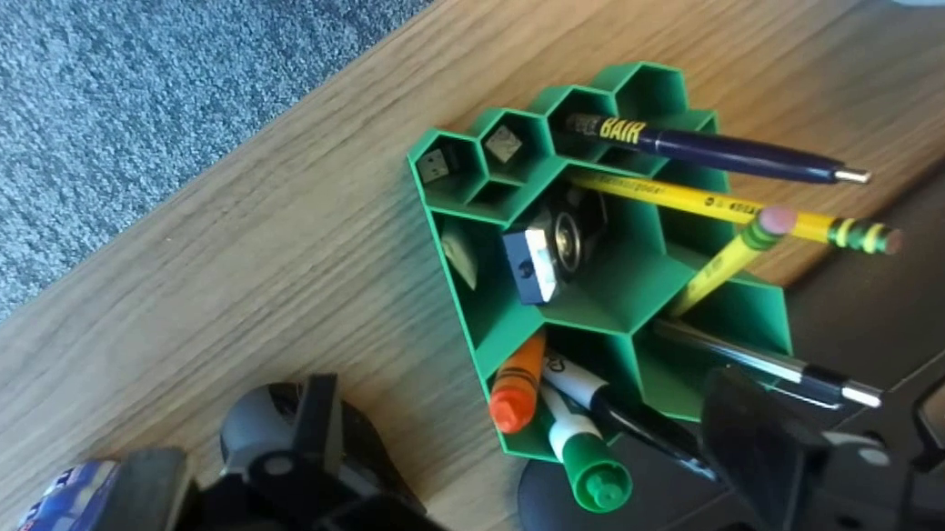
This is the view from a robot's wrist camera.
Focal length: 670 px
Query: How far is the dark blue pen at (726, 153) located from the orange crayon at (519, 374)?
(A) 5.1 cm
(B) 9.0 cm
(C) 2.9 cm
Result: (B) 9.0 cm
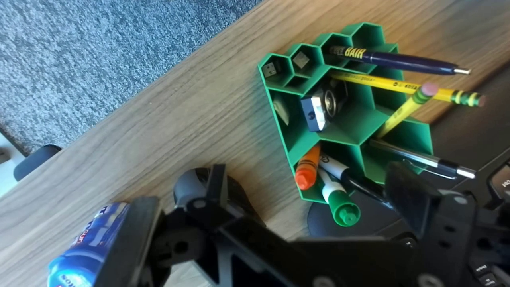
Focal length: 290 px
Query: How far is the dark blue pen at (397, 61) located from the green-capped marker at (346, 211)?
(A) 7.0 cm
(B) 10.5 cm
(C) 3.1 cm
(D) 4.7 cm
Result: (B) 10.5 cm
